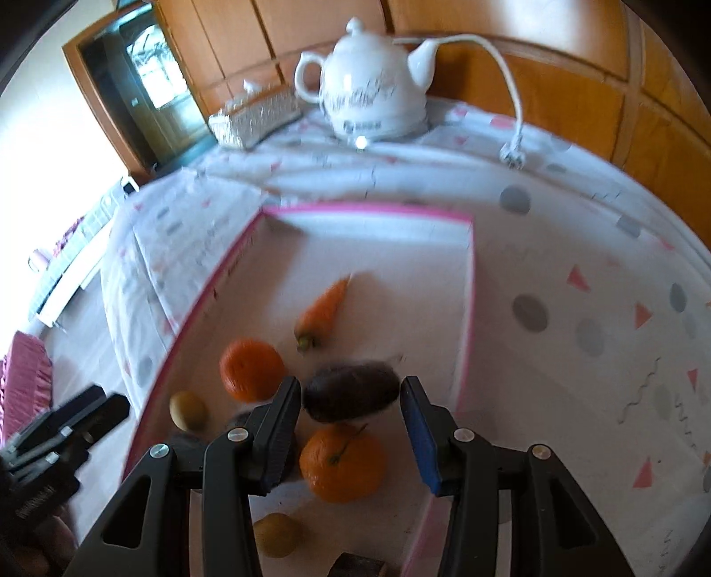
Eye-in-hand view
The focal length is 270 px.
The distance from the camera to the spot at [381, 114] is 11 inches.
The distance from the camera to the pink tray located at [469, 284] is 6 inches.
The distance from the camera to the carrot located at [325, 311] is 7 inches.
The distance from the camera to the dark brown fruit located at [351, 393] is 4 inches.
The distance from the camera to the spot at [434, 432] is 3 inches.
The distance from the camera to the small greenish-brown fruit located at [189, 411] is 6 inches.
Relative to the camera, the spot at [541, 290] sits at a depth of 6 inches.
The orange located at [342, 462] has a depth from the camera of 4 inches.
